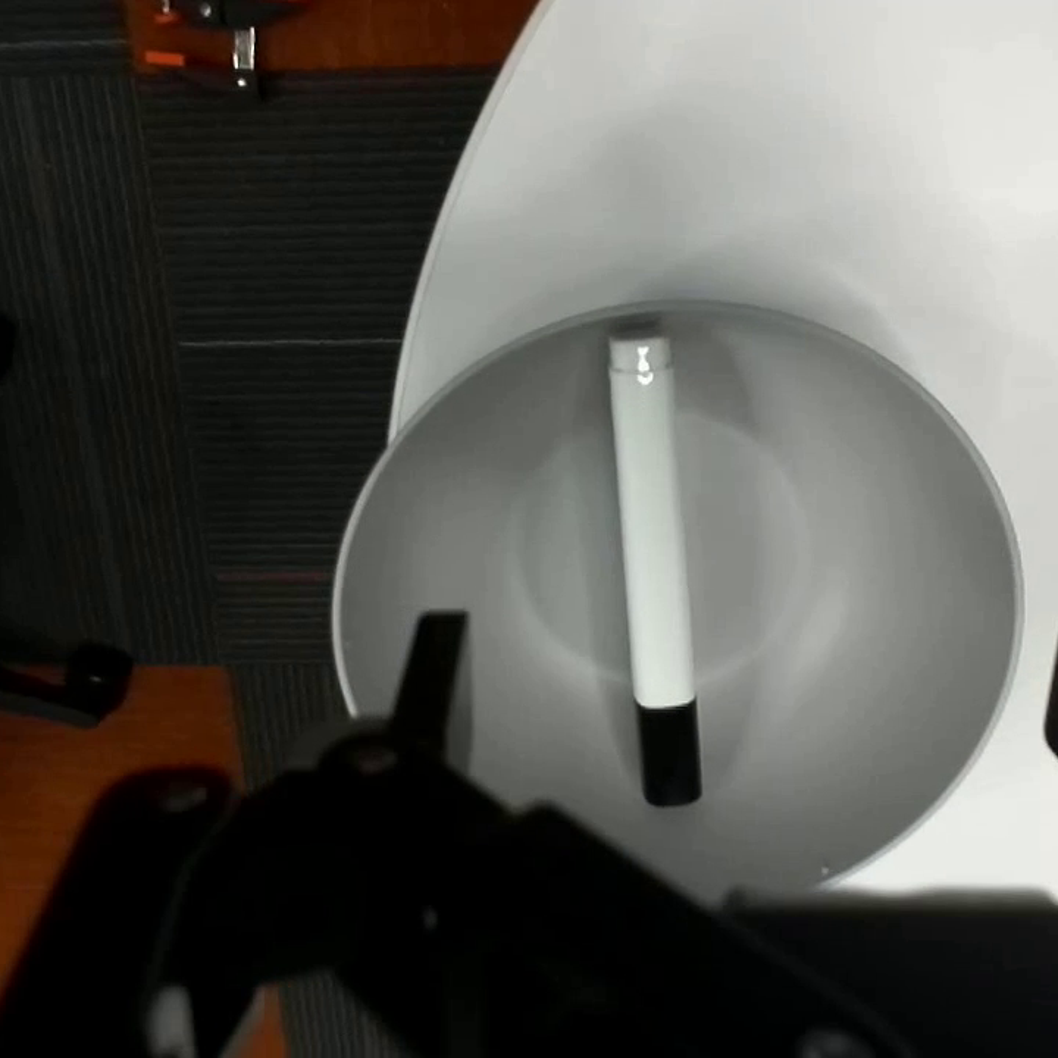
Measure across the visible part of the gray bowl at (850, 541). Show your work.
Physical span ≈ 16.7 cm
Edge pixels: (399, 435), (991, 722)
Span in the image = √((991 − 399)² + (722 − 435)²) = 658 px
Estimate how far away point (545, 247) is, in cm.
30.5
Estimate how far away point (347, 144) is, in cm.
97.5
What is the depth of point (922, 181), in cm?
29.1
